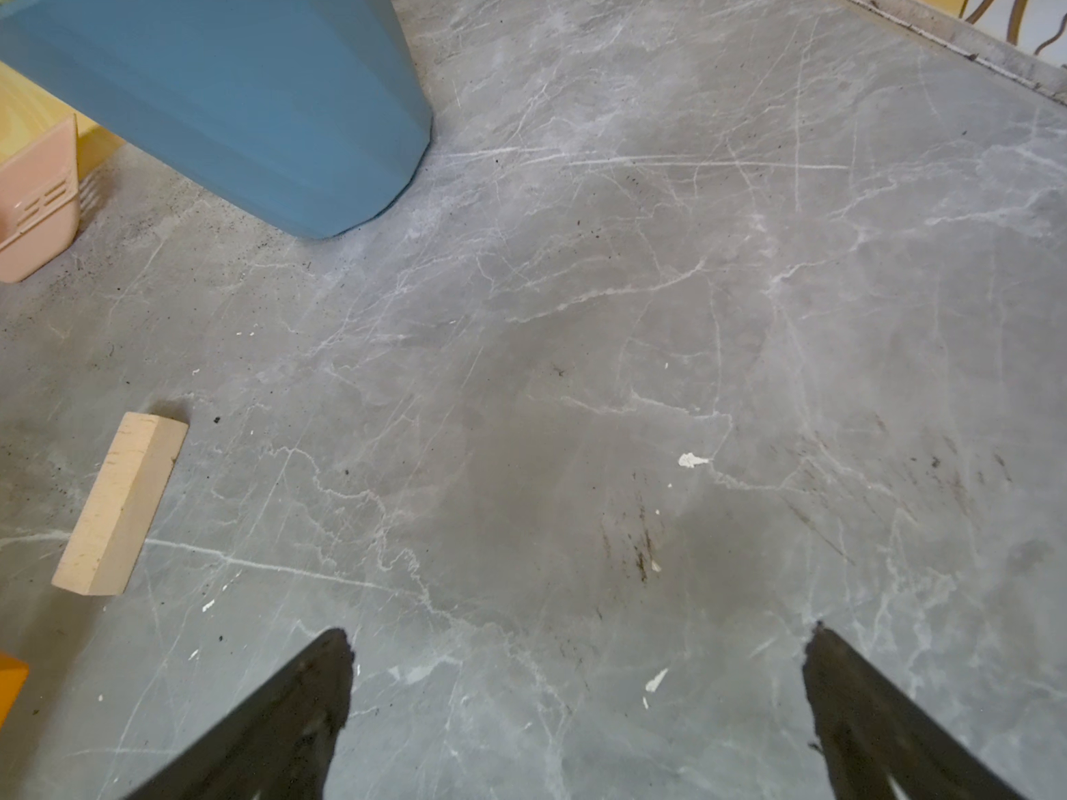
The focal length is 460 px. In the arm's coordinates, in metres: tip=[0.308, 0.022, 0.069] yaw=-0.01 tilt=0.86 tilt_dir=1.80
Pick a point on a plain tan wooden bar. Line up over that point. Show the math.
Plain tan wooden bar: at (104, 545)
Spot straight below the gripper: (621, 628)
Error right in the image ≈ -0.225 m
Error up in the image ≈ 0.026 m
Image right, in the arm's axes = (cos(yaw), sin(yaw)) = (cos(-0.01), sin(-0.01)) = (1.000, -0.010)
Image up, in the arm's axes = (-sin(yaw), cos(yaw)) = (0.010, 1.000)
Move = error right × image right + error up × image up = -0.225 × (1.000, -0.010) + 0.026 × (0.010, 1.000) = (-0.225, 0.028) m
New position = tip + move = (0.308, 0.022) + (-0.225, 0.028) = (0.083, 0.050) m
Distance to move = √((-0.225)² + 0.028²) = 0.227 m
Lined up to begin with (within 0.02 m)? 0.227 ≥ 0.02, so no
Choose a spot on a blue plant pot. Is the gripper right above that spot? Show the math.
Blue plant pot: at (255, 80)
Spot straight below the gripper: (621, 628)
Error right in the image ≈ -0.112 m
Error up in the image ≈ 0.169 m
Image right, in the arm's axes = (cos(yaw), sin(yaw)) = (cos(-0.01), sin(-0.01)) = (1.000, -0.010)
Image up, in the arm's axes = (-sin(yaw), cos(yaw)) = (0.010, 1.000)
Move = error right × image right + error up × image up = -0.112 × (1.000, -0.010) + 0.169 × (0.010, 1.000) = (-0.110, 0.170) m
New position = tip + move = (0.308, 0.022) + (-0.110, 0.170) = (0.198, 0.192) m
Distance to move = √((-0.110)² + 0.170²) = 0.202 m
Lined up (within 0.02 m)? 0.202 ≥ 0.02, so no
